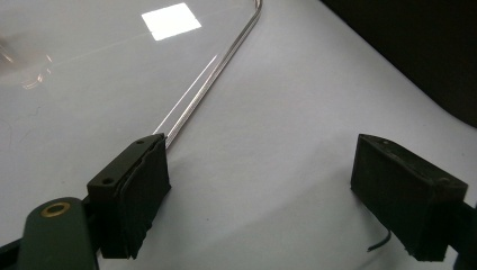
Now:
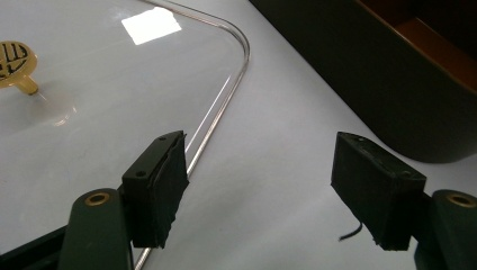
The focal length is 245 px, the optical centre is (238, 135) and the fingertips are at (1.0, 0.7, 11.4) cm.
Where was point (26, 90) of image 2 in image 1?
out of view
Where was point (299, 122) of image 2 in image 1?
[324, 83]
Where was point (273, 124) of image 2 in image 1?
[289, 85]
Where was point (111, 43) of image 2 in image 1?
out of view
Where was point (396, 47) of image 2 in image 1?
out of view
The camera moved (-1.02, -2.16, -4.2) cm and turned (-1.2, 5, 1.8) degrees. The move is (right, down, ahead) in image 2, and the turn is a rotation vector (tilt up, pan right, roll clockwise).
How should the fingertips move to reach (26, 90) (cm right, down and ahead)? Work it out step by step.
Match in image 1: out of view, so can't triangulate
Estimated depth ≈ 16.4 cm
Right of the camera ≈ -14.4 cm
Down from the camera ≈ -3.0 cm
Offset = (right, down, depth) - fingertips = (-14.4, -3.0, 16.4) - (1.0, 0.7, 11.4) = (-15.4, -3.7, 5.0) cm
Is that point where the fingertips would close? no
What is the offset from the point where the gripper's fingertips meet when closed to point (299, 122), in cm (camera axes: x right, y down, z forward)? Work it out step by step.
Match in image 1: (324, 83)
Lens distortion: small
Corrected for the turn = (324, 83) rotated by (1.2, -5, -1.8) degrees = (299, 77)
Parallax in y = 77 - 122 = -45 px
Pixels from centre = 77 - 135 = -58 px
Depth = (focal length · move down - pixels from centre · move ahead) / parallax = (245 · (-2.16) - (-58) · (-4.2)) / (-45) = (-529.2 - 243.6) / (-45) = -772.8 / (-45) = 17.2 cm
Right of the camera = (x - centre x) · depth / focal length = (299 - 238) · 17.2 / 245 = 4.3 cm
Down from the camera = (y - centre y) · depth / focal length = (122 - 135) · 17.2 / 245 = -0.9 cm
Offset = (right, down, depth) - fingertips = (4.3, -0.9, 17.2) - (1.0, 0.7, 11.4) = (3.3, -1.6, 5.8) cm
Is that point where the fingertips would close? no
